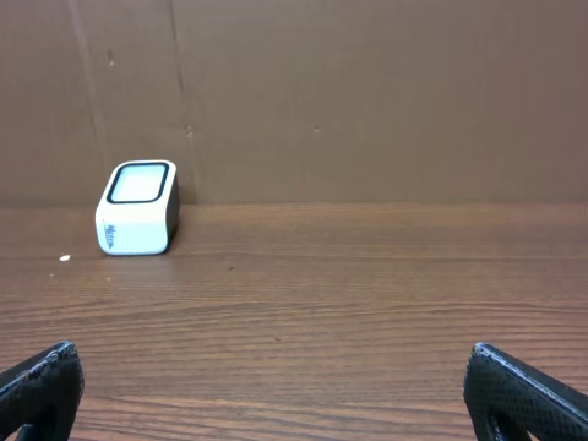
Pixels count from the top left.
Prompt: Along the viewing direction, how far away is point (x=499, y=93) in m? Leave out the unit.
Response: 0.564

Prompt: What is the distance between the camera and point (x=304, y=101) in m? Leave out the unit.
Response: 0.577

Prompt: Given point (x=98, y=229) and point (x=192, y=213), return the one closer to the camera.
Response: point (x=98, y=229)

